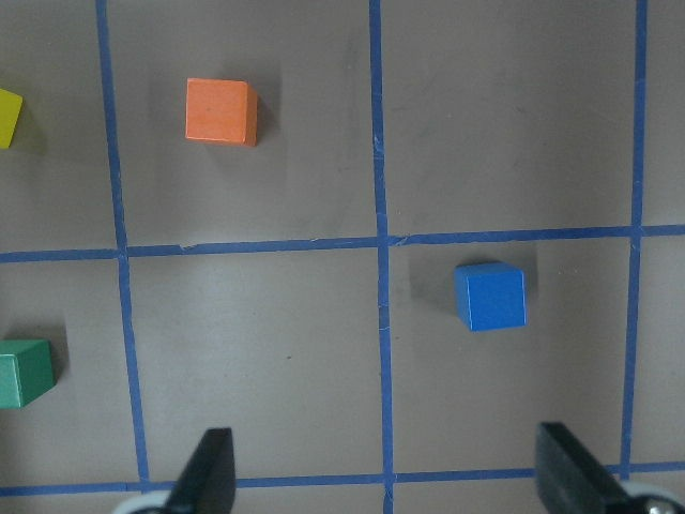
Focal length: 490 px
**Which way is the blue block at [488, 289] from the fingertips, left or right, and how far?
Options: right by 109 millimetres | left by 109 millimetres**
right by 109 millimetres

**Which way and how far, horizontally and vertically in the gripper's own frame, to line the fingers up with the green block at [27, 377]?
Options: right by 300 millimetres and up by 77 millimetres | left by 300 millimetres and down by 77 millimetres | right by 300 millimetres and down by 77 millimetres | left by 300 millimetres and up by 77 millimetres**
left by 300 millimetres and down by 77 millimetres

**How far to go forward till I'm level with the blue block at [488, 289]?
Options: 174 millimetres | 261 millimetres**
261 millimetres

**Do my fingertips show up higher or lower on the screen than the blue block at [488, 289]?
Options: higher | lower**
lower

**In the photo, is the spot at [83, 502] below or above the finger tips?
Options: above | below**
below

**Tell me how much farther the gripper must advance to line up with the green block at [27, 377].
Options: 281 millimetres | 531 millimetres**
281 millimetres

